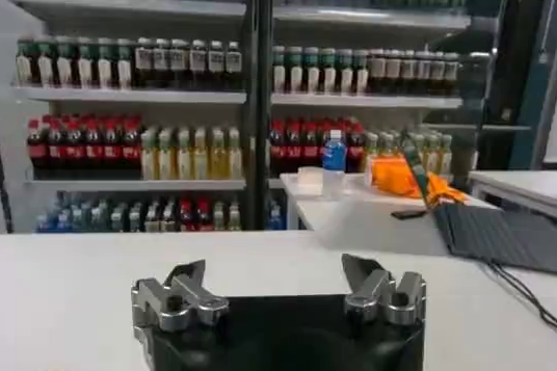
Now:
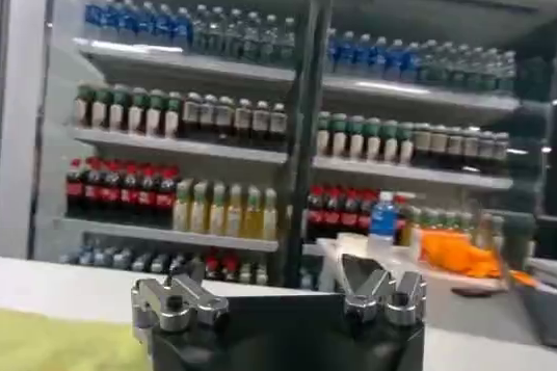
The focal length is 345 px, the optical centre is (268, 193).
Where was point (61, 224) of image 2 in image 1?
[33, 187]
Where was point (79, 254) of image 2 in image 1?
[57, 212]
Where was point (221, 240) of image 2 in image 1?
[192, 184]
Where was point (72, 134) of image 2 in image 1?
[22, 94]
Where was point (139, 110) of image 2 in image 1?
[89, 62]
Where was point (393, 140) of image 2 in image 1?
[349, 70]
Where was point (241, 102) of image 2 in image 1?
[194, 43]
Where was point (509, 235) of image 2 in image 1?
[455, 152]
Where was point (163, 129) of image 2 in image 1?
[117, 80]
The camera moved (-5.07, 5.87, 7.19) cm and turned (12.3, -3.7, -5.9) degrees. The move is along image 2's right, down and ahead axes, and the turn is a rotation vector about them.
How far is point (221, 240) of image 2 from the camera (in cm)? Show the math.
Match in image 1: (192, 184)
Lens distortion: small
Without the rotation = (192, 184) rotated by (-12.3, 3.7, 5.9) degrees = (212, 252)
Disparity in y = 252 - 240 = 12 px
Pixels from centre = 252 - 193 = 59 px
Depth = (focal length · move down - pixels from centre · move ahead) / disparity = (345 · 5.87 - 59 · 7.19) / 12 = (2025.15 - 424.21) / 12 = 1600.94 / 12 = 133.4 cm
